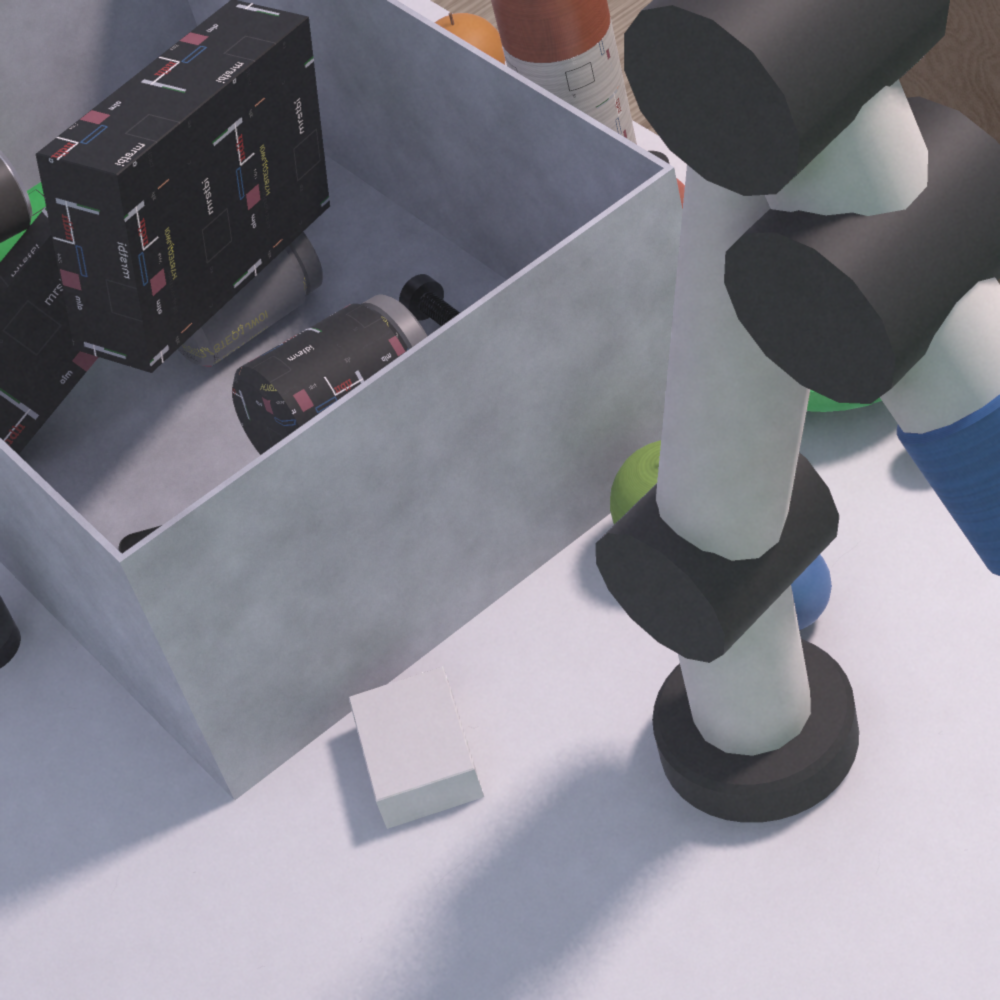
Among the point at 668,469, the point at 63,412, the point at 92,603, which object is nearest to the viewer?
the point at 668,469

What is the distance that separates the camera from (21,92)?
1.834 metres

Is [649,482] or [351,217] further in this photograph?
[351,217]

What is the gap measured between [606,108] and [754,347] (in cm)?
62.5

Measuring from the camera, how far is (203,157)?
1537 mm

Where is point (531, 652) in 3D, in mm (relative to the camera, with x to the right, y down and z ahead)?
(19, 93, 1484)

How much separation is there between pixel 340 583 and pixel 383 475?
0.235 feet

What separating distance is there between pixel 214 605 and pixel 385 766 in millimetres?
143

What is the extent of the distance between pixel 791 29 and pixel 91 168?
2.184 feet

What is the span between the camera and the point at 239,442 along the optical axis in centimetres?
165.7

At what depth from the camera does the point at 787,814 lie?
136.0 cm

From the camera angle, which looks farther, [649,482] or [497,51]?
[497,51]

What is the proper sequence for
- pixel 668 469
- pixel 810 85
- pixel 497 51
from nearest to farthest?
pixel 810 85 → pixel 668 469 → pixel 497 51

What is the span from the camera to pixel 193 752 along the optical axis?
4.819ft

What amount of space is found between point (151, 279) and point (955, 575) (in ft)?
1.732

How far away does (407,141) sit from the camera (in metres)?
1.707

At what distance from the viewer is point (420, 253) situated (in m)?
1.751

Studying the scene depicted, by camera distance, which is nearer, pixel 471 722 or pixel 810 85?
pixel 810 85

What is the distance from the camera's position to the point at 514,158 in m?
1.581

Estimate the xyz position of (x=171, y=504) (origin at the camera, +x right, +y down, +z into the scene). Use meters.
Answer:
(-0.220, 0.003, 1.630)

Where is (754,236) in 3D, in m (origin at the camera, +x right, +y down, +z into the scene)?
(0.102, -0.105, 0.973)

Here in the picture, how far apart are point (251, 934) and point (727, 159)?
62.1cm

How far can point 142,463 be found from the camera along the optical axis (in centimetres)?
166.2
